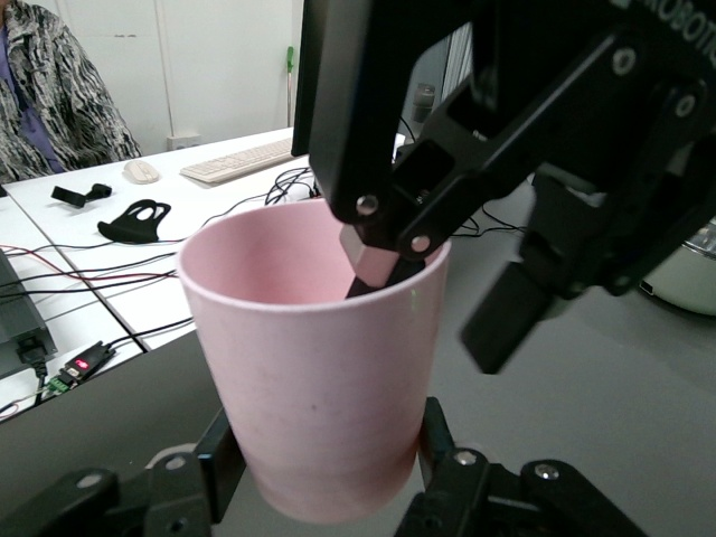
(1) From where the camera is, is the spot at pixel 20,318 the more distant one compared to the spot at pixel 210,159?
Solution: no
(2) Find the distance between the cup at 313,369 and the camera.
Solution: around 9.2 cm
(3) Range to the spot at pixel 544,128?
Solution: around 10.3 cm
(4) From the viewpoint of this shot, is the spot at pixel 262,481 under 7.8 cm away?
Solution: no
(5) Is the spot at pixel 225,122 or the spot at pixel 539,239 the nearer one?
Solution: the spot at pixel 539,239
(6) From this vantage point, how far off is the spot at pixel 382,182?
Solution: around 10.0 cm
